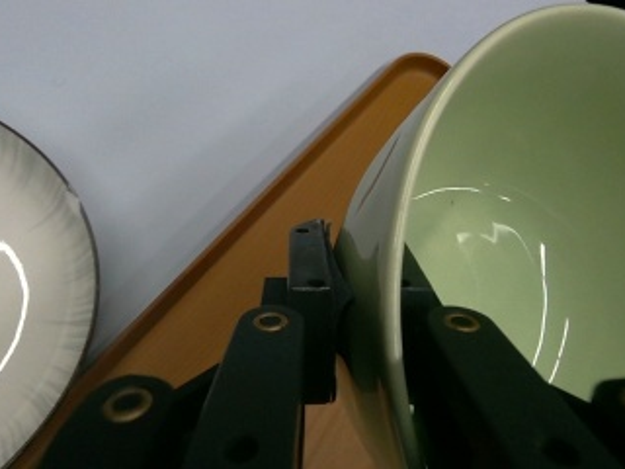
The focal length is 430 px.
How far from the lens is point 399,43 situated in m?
0.32

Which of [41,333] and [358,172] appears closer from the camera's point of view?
[41,333]

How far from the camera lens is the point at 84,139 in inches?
8.73

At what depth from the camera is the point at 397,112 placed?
293mm

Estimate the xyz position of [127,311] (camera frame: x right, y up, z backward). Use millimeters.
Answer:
(-91, -38, -205)

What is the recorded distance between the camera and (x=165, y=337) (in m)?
0.21

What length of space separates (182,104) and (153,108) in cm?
1.7

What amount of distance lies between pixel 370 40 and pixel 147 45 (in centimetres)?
15.5

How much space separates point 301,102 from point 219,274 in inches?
4.95

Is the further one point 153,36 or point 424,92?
point 424,92

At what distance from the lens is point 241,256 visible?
0.754 ft

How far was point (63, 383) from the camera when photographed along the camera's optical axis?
0.549 feet

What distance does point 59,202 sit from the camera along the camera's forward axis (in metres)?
0.19

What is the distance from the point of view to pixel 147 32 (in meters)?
0.25

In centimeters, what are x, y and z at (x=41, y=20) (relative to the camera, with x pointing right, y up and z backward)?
(-15.3, 12.1, -23.3)

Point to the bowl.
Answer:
(569, 194)

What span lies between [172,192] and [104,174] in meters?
0.04
